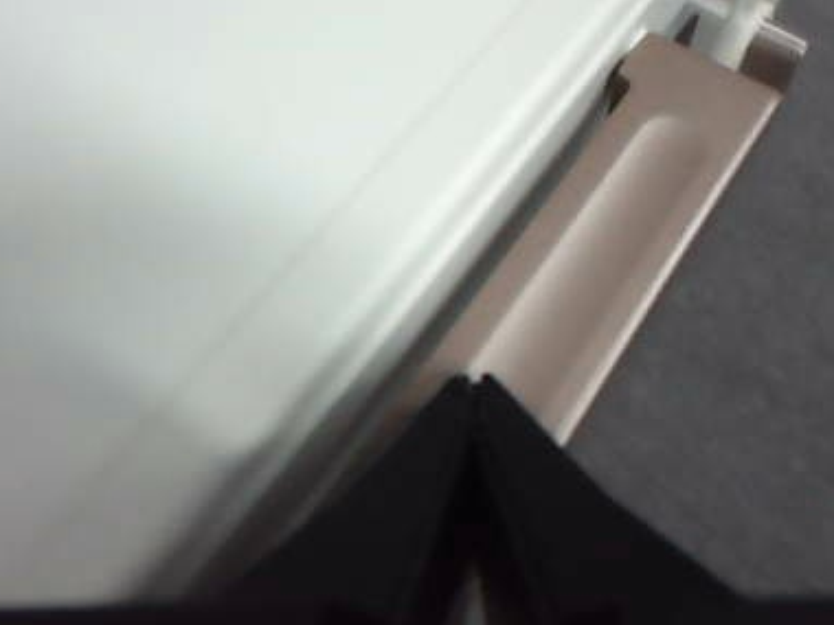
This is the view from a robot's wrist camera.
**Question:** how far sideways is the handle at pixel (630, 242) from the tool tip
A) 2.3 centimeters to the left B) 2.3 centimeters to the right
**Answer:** B

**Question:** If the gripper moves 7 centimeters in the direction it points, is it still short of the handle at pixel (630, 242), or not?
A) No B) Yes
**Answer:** A

